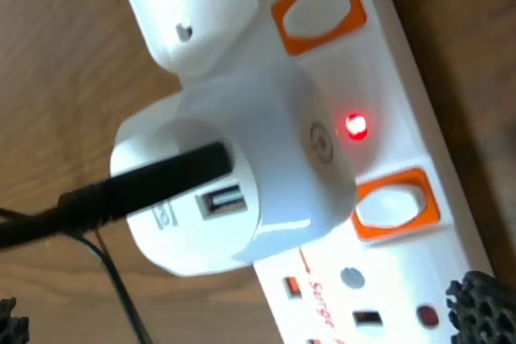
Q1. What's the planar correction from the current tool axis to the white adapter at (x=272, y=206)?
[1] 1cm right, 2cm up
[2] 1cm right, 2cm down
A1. 1

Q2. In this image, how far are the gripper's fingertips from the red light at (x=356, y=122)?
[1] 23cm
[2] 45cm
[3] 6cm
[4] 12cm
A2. 3

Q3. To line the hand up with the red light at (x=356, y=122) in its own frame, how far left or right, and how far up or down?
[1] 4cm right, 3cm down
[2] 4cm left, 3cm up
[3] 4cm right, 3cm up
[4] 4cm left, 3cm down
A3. 3

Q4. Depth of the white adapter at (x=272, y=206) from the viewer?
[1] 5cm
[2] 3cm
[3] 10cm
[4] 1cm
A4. 3

